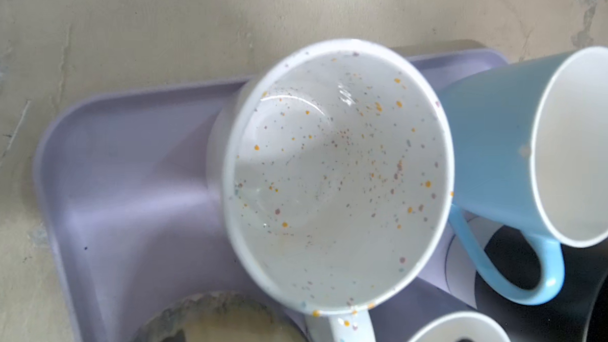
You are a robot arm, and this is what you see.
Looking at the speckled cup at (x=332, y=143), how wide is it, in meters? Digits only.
0.09
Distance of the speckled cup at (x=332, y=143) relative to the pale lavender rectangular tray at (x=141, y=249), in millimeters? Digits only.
119
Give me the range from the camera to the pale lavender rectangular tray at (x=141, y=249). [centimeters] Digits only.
18
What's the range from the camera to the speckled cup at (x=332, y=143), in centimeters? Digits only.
21
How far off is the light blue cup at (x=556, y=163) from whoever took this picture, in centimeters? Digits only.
20
